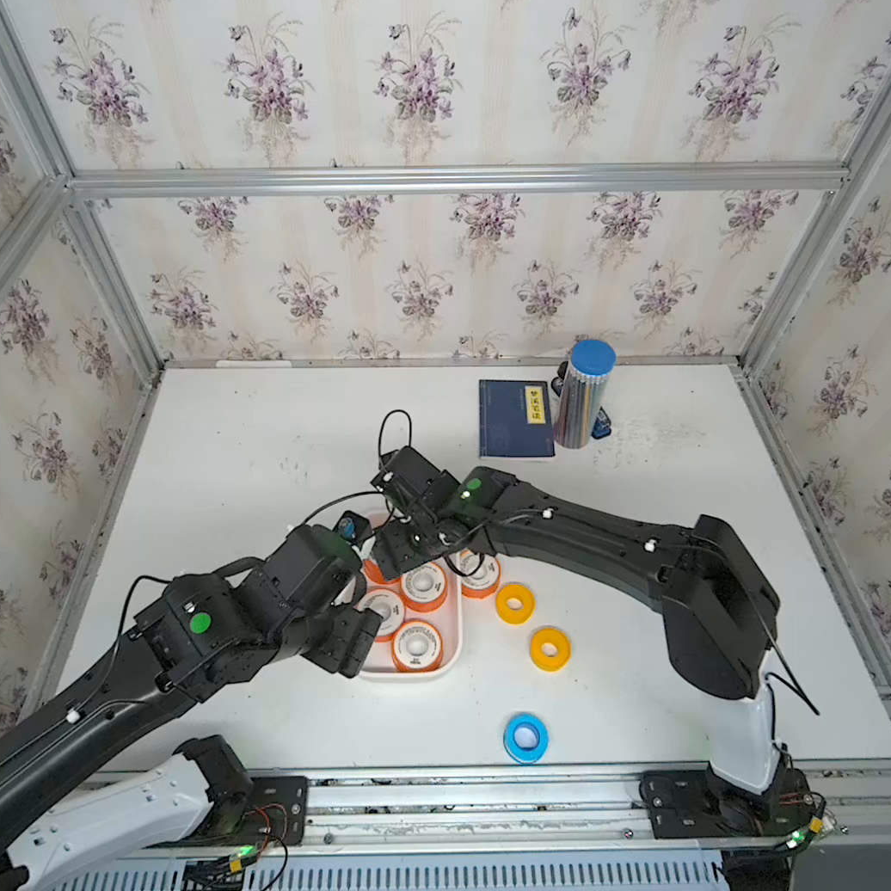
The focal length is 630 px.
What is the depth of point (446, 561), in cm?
76.5
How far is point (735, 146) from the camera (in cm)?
95.9
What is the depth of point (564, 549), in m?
0.56
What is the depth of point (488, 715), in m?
0.82
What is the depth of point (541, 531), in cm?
57.5
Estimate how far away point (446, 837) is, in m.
0.74
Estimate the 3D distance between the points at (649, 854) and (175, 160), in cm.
113.0
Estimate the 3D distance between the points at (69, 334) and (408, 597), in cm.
68.2
